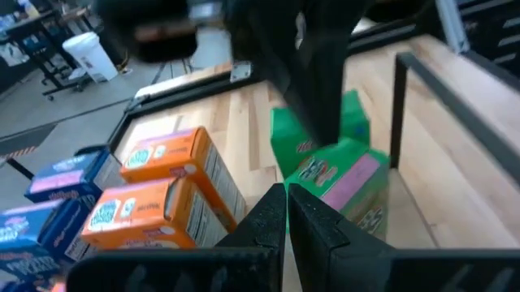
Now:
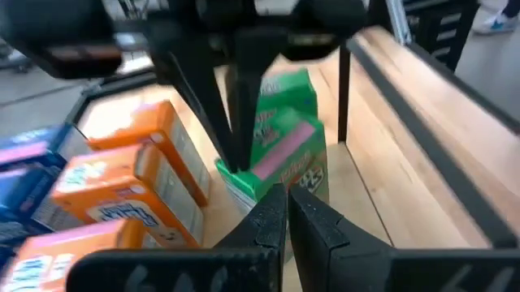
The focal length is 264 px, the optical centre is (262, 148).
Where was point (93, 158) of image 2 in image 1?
[124, 193]
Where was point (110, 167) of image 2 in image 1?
[140, 204]
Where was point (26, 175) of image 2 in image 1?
[61, 207]
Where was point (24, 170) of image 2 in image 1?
[60, 202]
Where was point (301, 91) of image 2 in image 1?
[355, 116]
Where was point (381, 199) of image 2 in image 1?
[444, 237]
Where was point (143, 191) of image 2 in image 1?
[173, 232]
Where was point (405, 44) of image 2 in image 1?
[461, 52]
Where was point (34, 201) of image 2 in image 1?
[66, 236]
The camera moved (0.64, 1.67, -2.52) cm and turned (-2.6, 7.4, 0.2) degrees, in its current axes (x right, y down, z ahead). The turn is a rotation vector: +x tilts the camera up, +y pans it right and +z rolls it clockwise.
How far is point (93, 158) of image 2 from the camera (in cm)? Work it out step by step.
Same point in image 1: (124, 193)
Lens distortion: small
Without the rotation = (124, 193) rotated by (2.6, -7.4, -0.2) degrees = (79, 184)
Disparity in y = 184 − 158 = 26 px
Pixels from centre = 184 − 148 = 36 px
Depth = (focal length × move down − pixels from centre × move ahead) ÷ disparity = (264 × 1.67 − 36 × (-2.52)) ÷ 26 = (440.88 − (-90.72)) ÷ 26 = 531.6 ÷ 26 = 20.4 cm
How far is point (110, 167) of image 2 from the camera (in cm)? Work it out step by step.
Same point in image 1: (140, 204)
Lens distortion: small
Without the rotation = (140, 204) rotated by (2.6, -7.4, -0.2) degrees = (97, 196)
Disparity in y = 196 − 167 = 29 px
Pixels from centre = 196 − 148 = 48 px
Depth = (focal length × move down − pixels from centre × move ahead) ÷ disparity = (264 × 1.67 − 48 × (-2.52)) ÷ 29 = (440.88 − (-120.96)) ÷ 29 = 561.84 ÷ 29 = 19.4 cm
